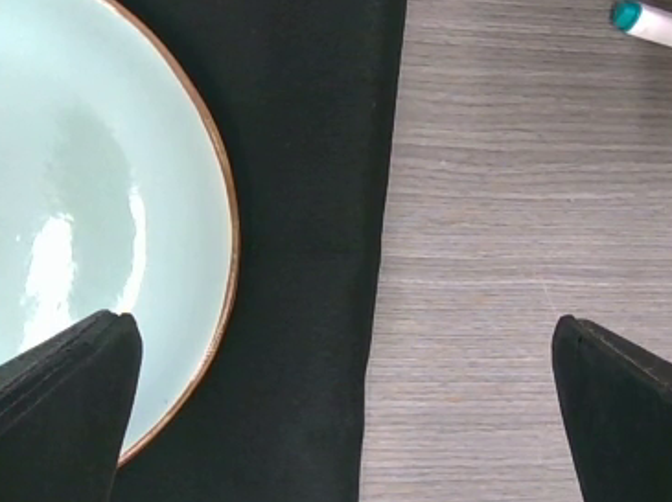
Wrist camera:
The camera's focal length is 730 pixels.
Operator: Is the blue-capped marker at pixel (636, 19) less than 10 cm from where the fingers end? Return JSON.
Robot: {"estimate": false}
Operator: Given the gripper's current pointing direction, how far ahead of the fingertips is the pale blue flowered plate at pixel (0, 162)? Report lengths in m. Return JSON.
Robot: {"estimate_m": 0.108}
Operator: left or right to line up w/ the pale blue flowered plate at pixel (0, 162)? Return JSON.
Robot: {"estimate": "left"}
